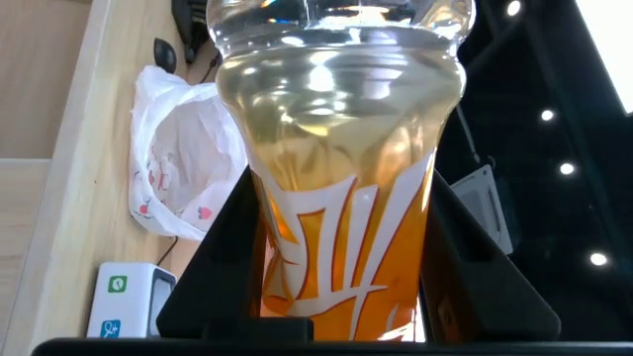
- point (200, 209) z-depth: 66.4 centimeters
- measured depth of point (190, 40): 90.9 centimeters
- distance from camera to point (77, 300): 32.6 centimeters
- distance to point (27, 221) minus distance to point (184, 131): -44.9 centimeters
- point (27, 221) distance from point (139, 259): 28.6 centimeters
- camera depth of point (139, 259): 54.3 centimeters
